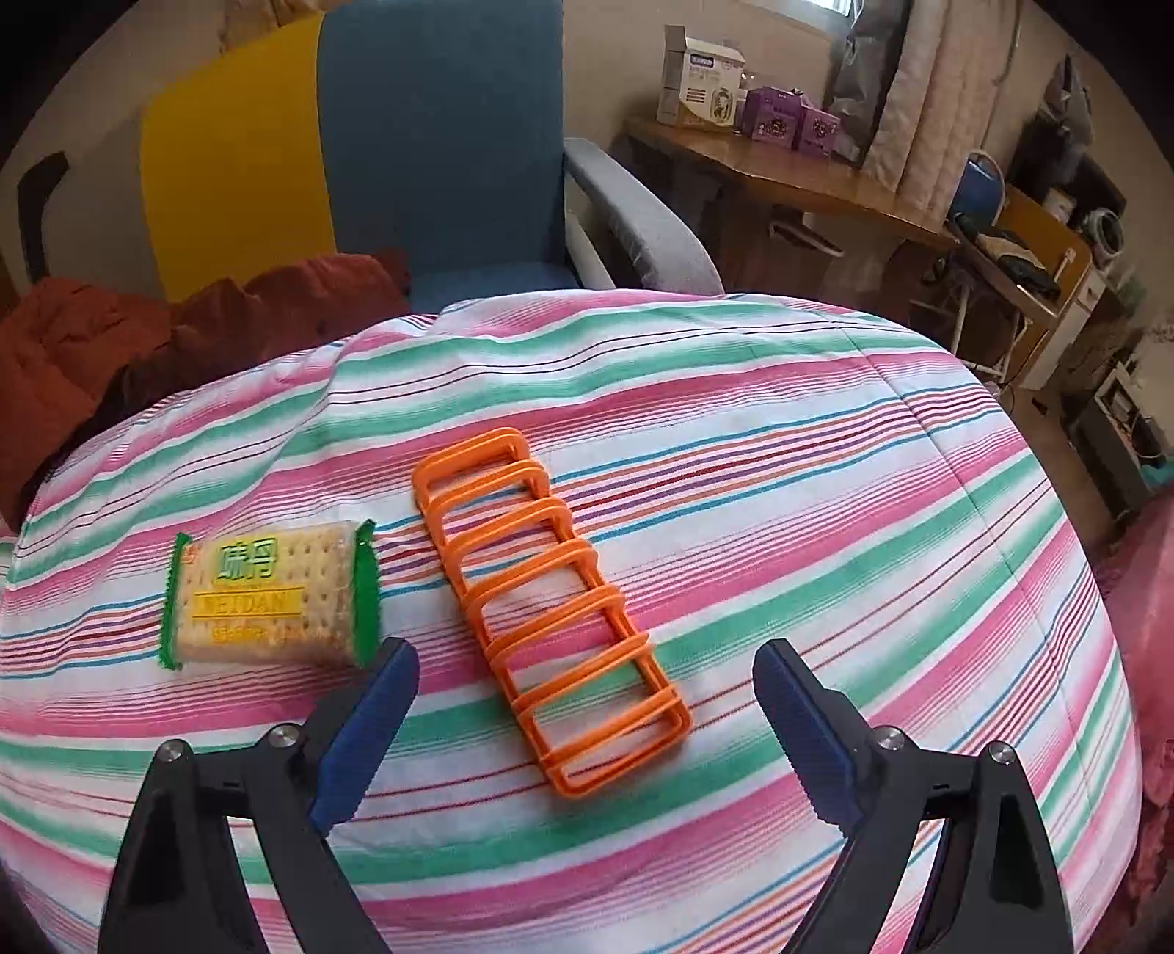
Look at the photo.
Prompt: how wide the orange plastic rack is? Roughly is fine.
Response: 2 inches.

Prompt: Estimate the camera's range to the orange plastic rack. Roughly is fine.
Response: 7 inches.

